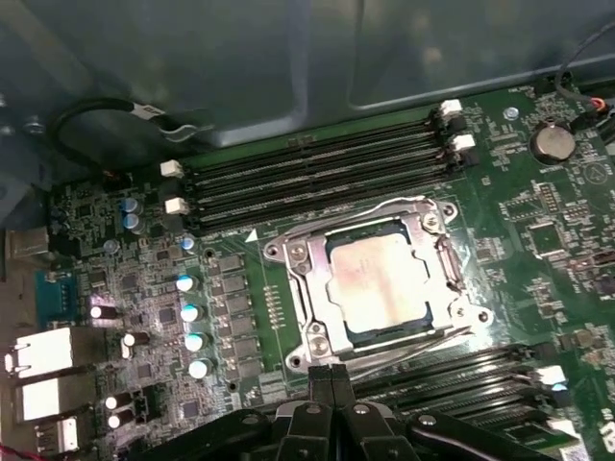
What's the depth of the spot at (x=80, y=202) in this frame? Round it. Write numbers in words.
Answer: Eight inches.
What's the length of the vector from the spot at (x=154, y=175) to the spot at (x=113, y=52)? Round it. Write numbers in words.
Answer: Three inches.
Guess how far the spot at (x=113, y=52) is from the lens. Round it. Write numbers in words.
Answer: Five inches.
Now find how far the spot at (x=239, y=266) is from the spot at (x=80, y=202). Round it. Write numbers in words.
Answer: Four inches.
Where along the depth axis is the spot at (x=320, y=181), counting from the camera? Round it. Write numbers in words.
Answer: Eight inches.
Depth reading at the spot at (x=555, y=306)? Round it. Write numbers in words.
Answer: Seven inches.
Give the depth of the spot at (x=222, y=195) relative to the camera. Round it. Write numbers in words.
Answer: Eight inches.
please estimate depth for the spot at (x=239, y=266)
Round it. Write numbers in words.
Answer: Seven inches.
